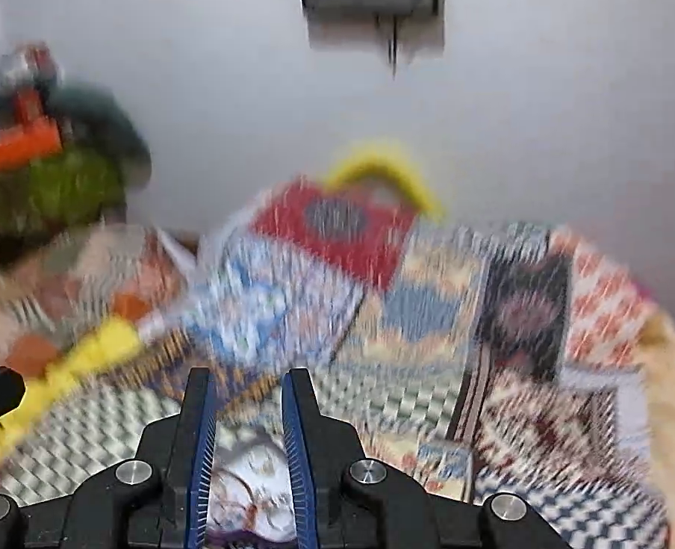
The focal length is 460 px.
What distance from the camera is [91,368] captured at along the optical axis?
568 mm

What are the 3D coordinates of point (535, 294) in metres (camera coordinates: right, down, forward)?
(0.319, 0.032, 0.688)

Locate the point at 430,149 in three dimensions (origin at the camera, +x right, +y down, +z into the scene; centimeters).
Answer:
(30.3, -38.8, 140.3)

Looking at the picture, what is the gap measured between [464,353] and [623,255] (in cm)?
117.1

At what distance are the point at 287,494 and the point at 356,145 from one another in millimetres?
1273

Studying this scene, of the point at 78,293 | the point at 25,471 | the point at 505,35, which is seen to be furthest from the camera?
the point at 505,35

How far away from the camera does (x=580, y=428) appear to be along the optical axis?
1.646 feet

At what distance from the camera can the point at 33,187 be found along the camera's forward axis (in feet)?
4.316

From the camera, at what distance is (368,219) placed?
79.9 cm

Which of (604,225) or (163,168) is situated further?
(163,168)

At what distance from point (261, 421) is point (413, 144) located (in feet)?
3.823

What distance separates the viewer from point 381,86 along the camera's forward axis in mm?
1343

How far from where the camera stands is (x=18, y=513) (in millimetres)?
58

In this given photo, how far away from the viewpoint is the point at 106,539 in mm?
56

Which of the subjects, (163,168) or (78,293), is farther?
(163,168)

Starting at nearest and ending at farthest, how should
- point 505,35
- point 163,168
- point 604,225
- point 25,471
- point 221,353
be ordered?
point 25,471 → point 221,353 → point 505,35 → point 604,225 → point 163,168

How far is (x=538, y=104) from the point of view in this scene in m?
1.229

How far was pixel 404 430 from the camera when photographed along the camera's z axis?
0.432 metres

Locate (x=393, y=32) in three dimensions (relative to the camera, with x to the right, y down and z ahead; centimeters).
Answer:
(19.5, -71.2, 124.3)

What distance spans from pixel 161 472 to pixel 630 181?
1566 mm

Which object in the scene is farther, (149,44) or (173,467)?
(149,44)

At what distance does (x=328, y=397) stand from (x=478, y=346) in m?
0.216

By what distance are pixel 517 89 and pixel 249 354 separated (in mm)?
1130
